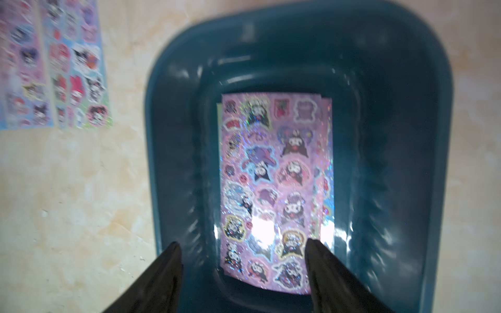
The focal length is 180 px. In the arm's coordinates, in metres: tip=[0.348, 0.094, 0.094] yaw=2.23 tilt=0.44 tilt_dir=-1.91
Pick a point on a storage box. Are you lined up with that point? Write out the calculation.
Storage box: pixel (401, 121)
Spot straight below the gripper: (263, 203)
Offset right in the picture ≈ 0.081 m
Offset up in the picture ≈ 0.066 m
Picture right, in the arm's axes = (cos(yaw), sin(yaw)) = (cos(2.23), sin(2.23)) = (-0.612, 0.790)
Picture up, in the arm's axes = (-sin(yaw), cos(yaw)) = (-0.790, -0.612)
Move = offset right * picture right + offset up * picture up = 0.081 * (-0.612, 0.790) + 0.066 * (-0.790, -0.612) = (-0.102, 0.024) m
Goal = tip + move = (0.348, 0.094) + (-0.102, 0.024) = (0.246, 0.118) m
Length of the move = sqrt((-0.102)^2 + 0.024^2) = 0.105 m
Lined up (within 0.02 m)? 0.105 >= 0.02, so no
